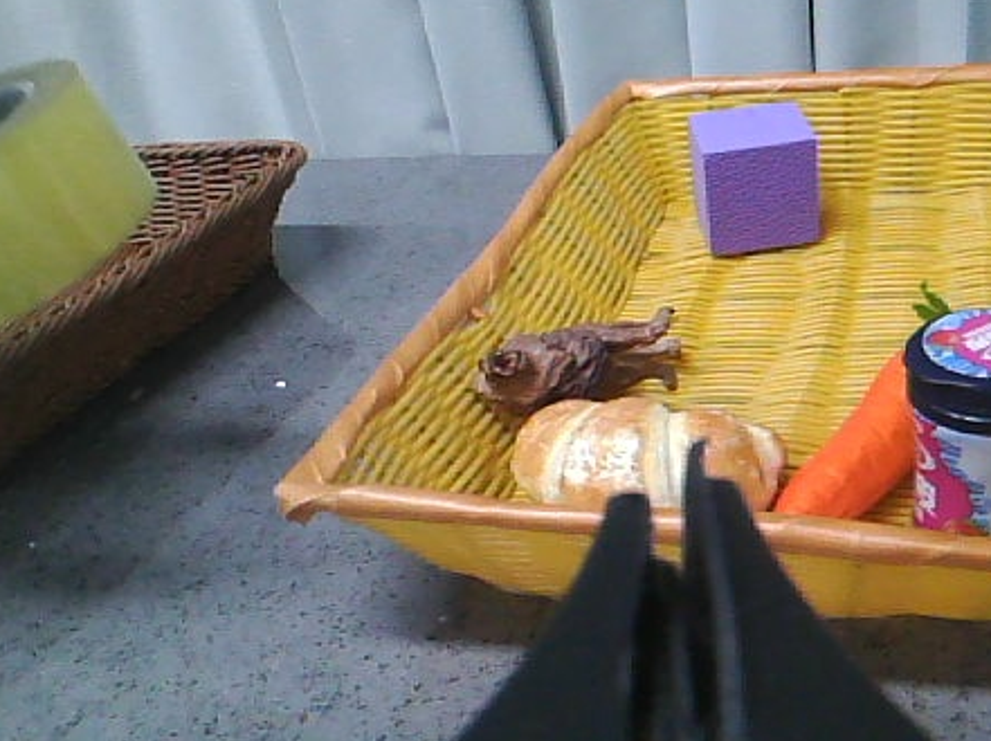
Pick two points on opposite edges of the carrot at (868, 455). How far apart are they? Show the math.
Real span ≈ 2.7 cm
Opposite edges: (838, 430), (900, 482)
Apparent span = sqrt((900 - 838)^2 + (482 - 430)^2) = 81 px
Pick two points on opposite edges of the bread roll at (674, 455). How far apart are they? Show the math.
Real span ≈ 9.5 cm
Opposite edges: (513, 451), (785, 459)
Apparent span = sqrt((785 - 513)^2 + (459 - 451)^2) = 272 px
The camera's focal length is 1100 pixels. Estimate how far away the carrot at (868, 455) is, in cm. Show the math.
Depth = focal length * real span / apparent span = 1100 * 2.7 / 81 = 36.7 cm
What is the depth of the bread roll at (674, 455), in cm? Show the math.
Depth = focal length * real span / apparent span = 1100 * 9.5 / 272 = 38.4 cm
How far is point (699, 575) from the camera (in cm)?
9.3
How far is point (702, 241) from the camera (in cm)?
61.1
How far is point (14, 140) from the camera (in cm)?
33.1
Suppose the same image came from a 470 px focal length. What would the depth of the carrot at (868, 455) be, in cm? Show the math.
Depth = focal length * real span / apparent span = 470 * 2.7 / 81 = 15.7 cm
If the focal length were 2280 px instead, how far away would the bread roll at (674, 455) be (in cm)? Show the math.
Depth = focal length * real span / apparent span = 2280 * 9.5 / 272 = 79.6 cm
